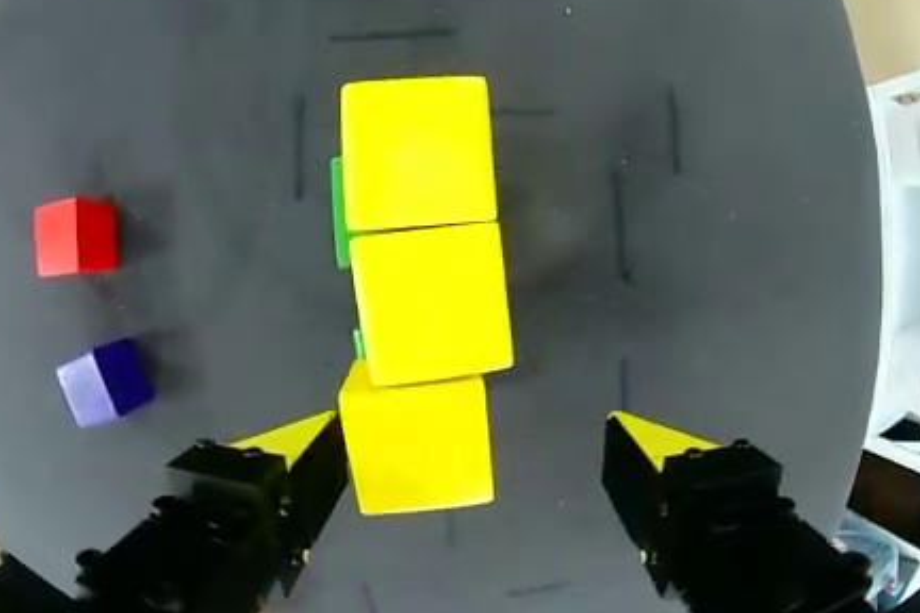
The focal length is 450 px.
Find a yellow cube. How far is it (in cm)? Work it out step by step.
Pixel: (414, 135)
Edge pixels: (343, 158), (490, 147)
Span in pixels = sqrt((490 - 343)**2 + (158 - 147)**2) = 147 px
Physical span ~ 2.8 cm
Distance from the camera = focal length * physical span / span in pixels = 450 * 2.8 / 147 = 8.6 cm
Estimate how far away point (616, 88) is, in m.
0.180
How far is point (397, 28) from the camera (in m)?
0.166
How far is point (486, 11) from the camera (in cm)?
17.1
